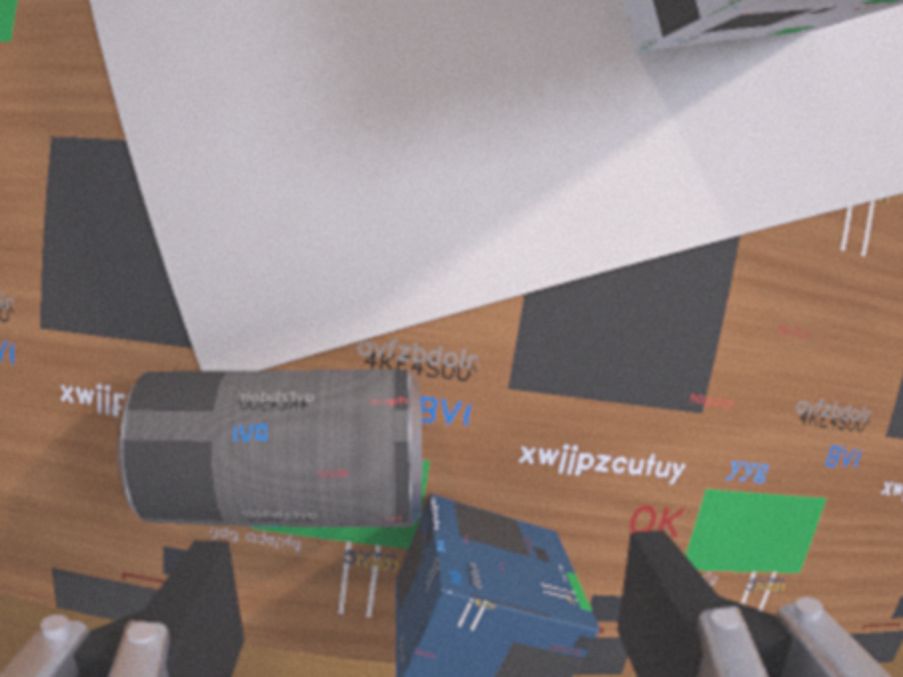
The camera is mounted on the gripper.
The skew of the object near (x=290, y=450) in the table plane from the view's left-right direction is 1°.
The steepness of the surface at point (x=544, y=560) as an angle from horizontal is 90°.
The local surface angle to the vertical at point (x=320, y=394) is 28°.
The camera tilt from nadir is 13°.
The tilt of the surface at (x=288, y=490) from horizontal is 8°.
